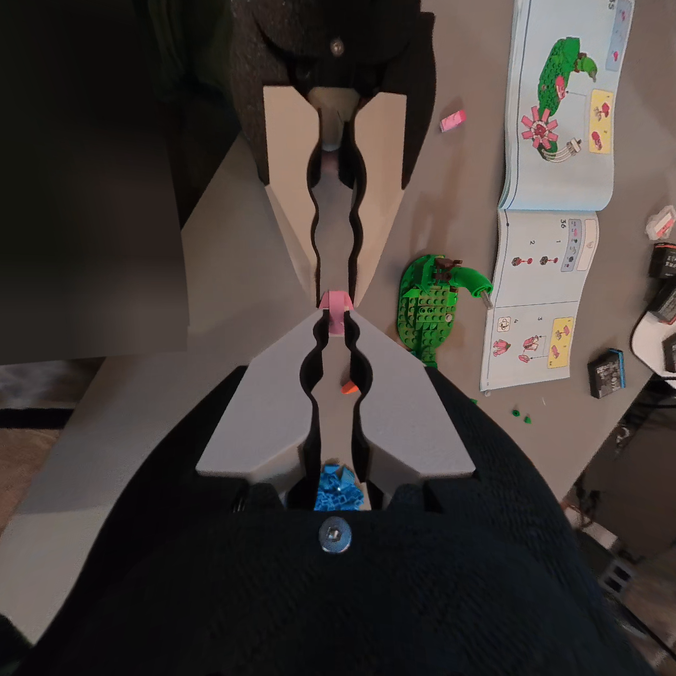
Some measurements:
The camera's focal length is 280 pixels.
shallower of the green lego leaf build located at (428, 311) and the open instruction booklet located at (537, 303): the green lego leaf build
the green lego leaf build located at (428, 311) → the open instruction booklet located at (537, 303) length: 0.145 metres
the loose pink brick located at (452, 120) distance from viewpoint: 0.242 metres
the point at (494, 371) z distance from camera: 0.324 metres
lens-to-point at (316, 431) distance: 0.077 metres
